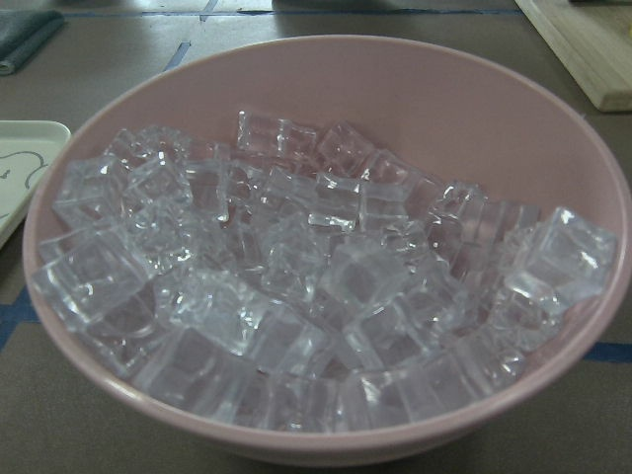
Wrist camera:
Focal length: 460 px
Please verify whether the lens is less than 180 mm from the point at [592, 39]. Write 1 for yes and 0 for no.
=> 0
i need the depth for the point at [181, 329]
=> ~124 mm
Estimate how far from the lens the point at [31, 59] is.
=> ~450 mm
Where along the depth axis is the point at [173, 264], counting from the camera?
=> ~153 mm
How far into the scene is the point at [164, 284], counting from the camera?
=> ~144 mm
